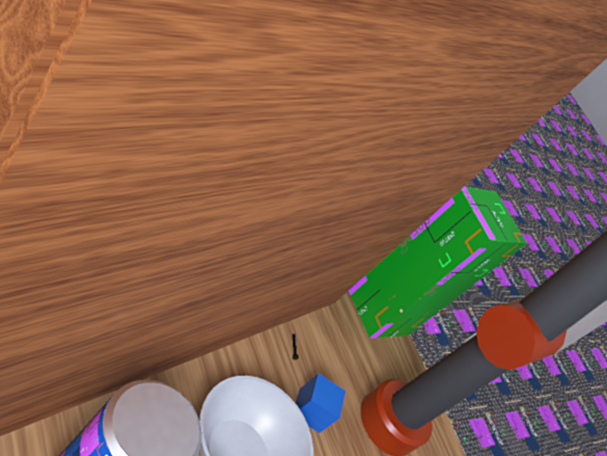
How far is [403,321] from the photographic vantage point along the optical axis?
79.2 cm

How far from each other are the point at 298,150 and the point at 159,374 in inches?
12.44

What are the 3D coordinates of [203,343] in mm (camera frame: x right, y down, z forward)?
(-86, 100, 614)

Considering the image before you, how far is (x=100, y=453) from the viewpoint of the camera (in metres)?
0.427

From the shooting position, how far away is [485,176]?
2.756 m

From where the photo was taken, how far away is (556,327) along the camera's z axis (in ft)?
1.908

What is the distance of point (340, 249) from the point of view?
609 millimetres

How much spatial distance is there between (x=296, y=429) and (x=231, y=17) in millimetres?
458

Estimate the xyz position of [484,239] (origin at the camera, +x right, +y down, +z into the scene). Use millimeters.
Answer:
(178, 11, 688)

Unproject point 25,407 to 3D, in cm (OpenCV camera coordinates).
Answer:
(-18.8, 12.2, 48.4)

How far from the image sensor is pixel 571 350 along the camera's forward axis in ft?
7.598

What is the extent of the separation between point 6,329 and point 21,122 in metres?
0.162

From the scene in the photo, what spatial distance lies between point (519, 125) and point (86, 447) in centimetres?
41.9

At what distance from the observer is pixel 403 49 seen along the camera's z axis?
0.342m

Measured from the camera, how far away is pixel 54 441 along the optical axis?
1.727 feet

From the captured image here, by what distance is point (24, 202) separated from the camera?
270 millimetres

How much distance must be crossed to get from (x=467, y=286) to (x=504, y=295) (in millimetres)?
1594

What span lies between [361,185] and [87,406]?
0.913 ft
